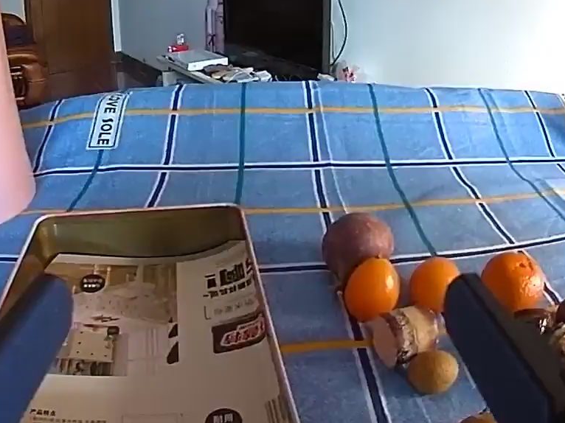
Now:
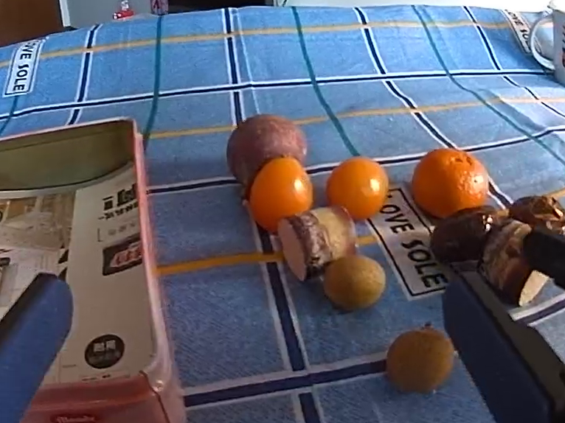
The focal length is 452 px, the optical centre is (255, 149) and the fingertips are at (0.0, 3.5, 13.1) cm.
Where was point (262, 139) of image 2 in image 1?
[359, 239]
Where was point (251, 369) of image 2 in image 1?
out of view
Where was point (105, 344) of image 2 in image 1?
[223, 417]
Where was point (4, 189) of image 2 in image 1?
[104, 254]
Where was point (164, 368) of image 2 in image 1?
out of view
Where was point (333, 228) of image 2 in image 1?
[421, 327]
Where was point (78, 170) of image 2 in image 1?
[179, 244]
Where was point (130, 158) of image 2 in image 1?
[230, 241]
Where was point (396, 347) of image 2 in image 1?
out of view
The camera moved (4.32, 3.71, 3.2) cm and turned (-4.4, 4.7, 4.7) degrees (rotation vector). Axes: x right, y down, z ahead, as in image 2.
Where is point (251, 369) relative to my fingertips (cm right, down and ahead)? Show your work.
In image 1: out of view, so can't triangulate
Estimated depth ≈ 16.6 cm
Right of the camera ≈ -0.2 cm
Down from the camera ≈ 8.9 cm
From the fingertips = (right, down, depth) - fingertips = (-0.2, 8.9, 16.6) - (0.0, 3.5, 13.1) = (-0.2, 5.4, 3.5) cm
Is that point where the fingertips would close? no
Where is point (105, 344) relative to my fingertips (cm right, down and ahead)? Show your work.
In image 1: (223, 417)
Lens distortion: too large to triangulate
Estimated depth ≈ 17.7 cm
Right of the camera ≈ -6.6 cm
Down from the camera ≈ 8.6 cm
From the fingertips = (right, down, depth) - fingertips = (-6.6, 8.6, 17.7) - (0.0, 3.5, 13.1) = (-6.6, 5.1, 4.6) cm
Is that point where the fingertips would close? no
